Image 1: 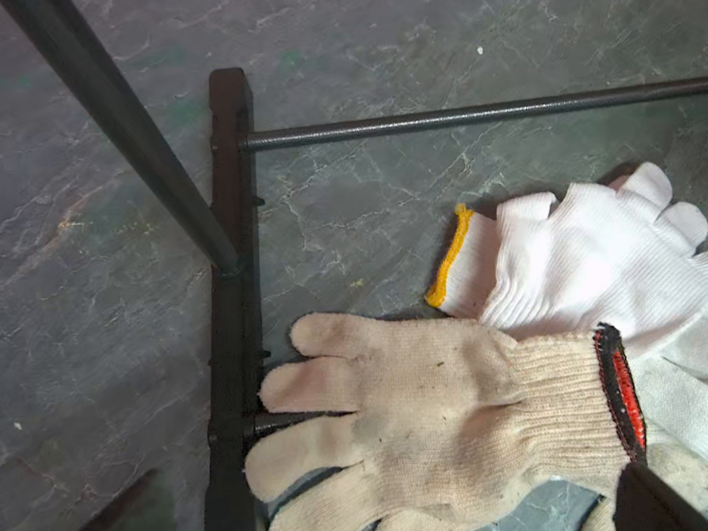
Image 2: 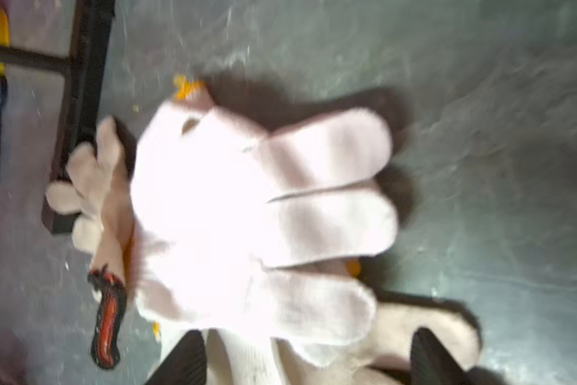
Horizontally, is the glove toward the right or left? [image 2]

Left.

